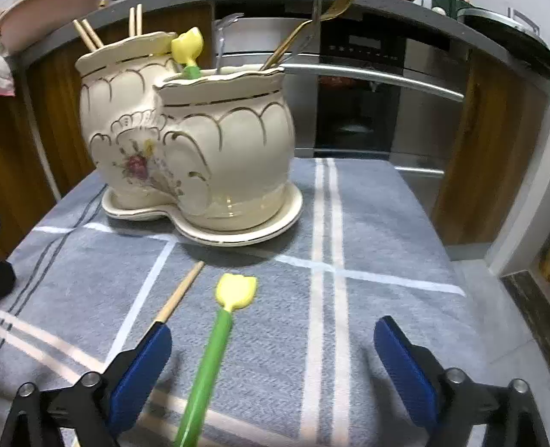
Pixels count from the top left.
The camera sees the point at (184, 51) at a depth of 14.5 centimeters.
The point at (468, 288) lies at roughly 76.6 centimeters from the camera.
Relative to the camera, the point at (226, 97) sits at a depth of 12.1 centimeters.
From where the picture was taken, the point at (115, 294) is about 15.3 centimeters away.
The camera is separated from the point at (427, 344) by 12.2 centimeters.
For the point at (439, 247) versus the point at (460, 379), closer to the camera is the point at (460, 379).
